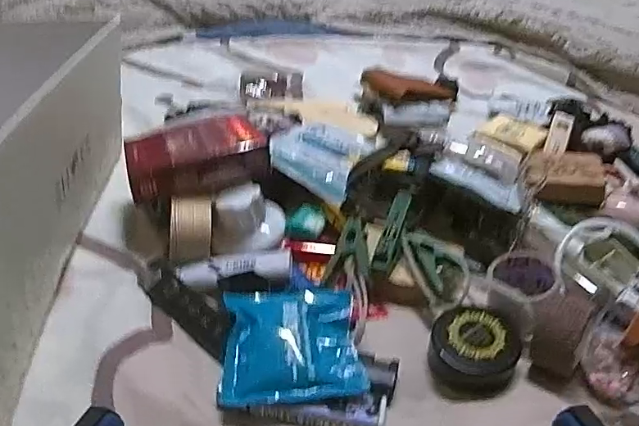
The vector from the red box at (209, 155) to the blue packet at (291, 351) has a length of 0.13 m.
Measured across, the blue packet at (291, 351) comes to 0.06 m.
